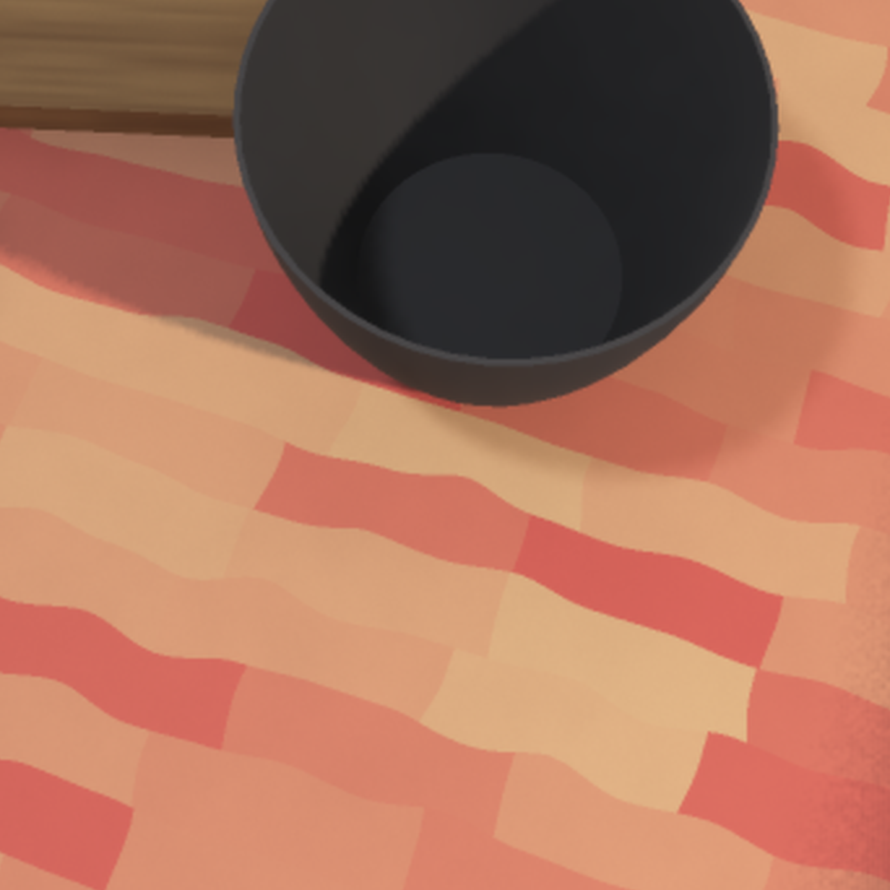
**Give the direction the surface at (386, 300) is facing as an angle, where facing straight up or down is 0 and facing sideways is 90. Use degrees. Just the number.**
0

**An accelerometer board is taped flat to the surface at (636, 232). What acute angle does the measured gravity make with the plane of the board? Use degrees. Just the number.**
20

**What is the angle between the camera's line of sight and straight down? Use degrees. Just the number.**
16

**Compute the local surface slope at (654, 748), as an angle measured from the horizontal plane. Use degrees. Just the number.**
0

